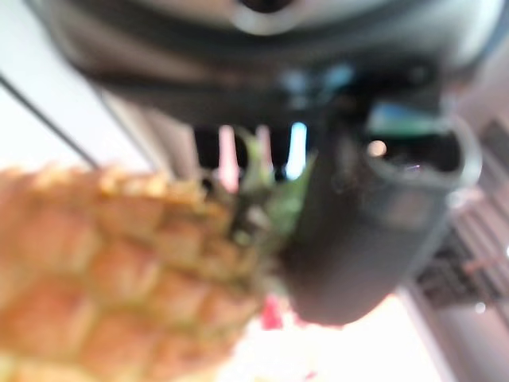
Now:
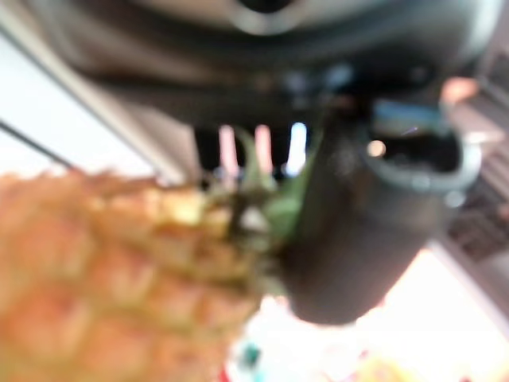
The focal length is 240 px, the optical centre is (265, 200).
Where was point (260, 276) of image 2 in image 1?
moved
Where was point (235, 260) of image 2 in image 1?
moved
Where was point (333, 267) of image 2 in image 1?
on the gripper
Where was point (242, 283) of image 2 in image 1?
moved
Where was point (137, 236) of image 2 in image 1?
moved
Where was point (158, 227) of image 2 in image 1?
moved
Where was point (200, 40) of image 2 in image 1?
on the gripper
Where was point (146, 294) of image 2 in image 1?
moved
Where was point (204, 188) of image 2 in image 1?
on the gripper
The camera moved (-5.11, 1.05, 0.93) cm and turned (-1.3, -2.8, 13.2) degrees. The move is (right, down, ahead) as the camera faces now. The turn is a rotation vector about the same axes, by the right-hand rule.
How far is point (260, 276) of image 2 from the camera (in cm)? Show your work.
In image 1: it moved, so can't triangulate
Depth ≈ 8.4 cm
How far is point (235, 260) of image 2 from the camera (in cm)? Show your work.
In image 1: it moved, so can't triangulate
Depth ≈ 8.3 cm
